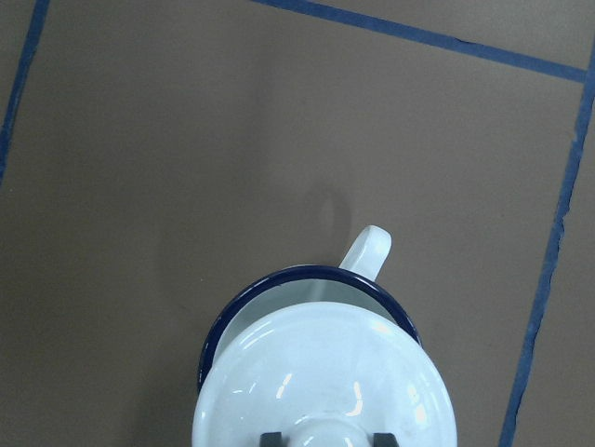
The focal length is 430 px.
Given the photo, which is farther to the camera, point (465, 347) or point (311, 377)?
point (465, 347)

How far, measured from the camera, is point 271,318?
16.5 cm

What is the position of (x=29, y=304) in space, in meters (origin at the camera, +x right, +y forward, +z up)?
(-0.189, 0.303, -0.055)

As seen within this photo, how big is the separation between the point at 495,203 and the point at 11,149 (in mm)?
344

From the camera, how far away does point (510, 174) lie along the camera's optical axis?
0.305 meters

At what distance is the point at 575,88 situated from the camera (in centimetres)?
30.6

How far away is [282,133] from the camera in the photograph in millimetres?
306

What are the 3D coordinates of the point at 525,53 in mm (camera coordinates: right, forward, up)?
(162, 307, 123)

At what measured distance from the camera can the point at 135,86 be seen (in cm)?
30.6

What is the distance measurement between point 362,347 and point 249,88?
21.2 cm

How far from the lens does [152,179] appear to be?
305mm

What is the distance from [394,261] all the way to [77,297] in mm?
224

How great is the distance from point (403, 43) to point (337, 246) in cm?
15.1

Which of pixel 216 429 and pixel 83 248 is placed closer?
pixel 216 429

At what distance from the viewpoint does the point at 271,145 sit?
30.6cm

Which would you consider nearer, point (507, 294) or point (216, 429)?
point (216, 429)

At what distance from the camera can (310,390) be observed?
0.159m

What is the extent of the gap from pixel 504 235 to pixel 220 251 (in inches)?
7.87

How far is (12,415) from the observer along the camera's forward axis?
11.84 inches

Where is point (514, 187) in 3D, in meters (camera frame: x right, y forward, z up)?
(0.153, 0.305, 0.027)

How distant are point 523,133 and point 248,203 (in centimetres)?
20.1
